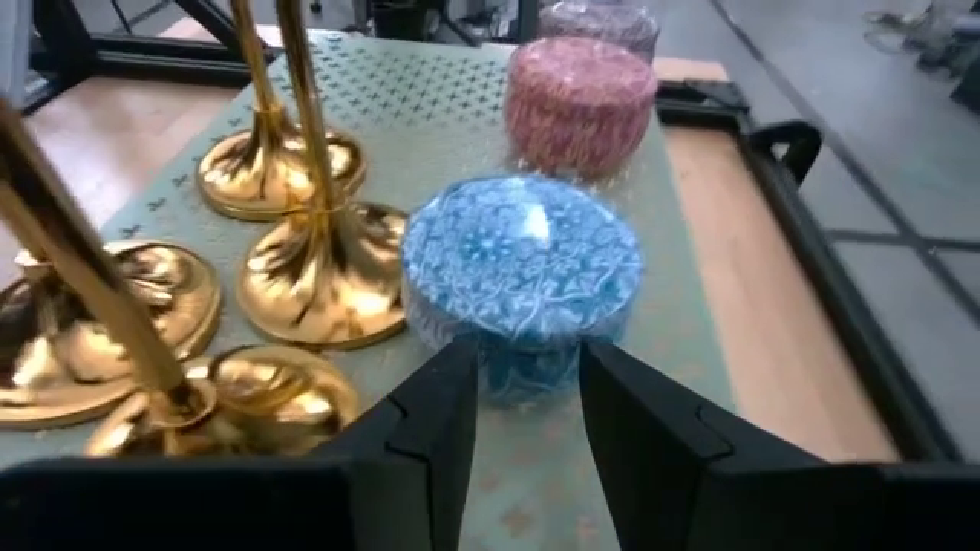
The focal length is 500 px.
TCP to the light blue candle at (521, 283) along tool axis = 1.6 cm.
